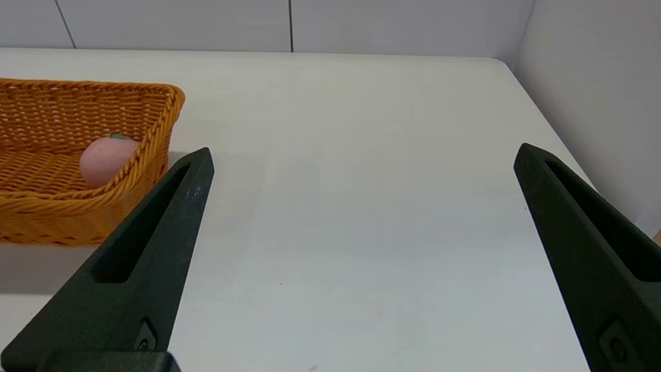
In the real scene, the basket at pixel (55,222) and the peach at pixel (107,160) are separated by 0.09 m, point to point.
Between the peach at pixel (107,160) and pixel (433,13), the lens is nearest to the peach at pixel (107,160).
Looking at the basket at pixel (55,222) and pixel (518,36), what sits nearer the lens is the basket at pixel (55,222).
Pixel (505,327) has a depth from the camera of 0.27 m.
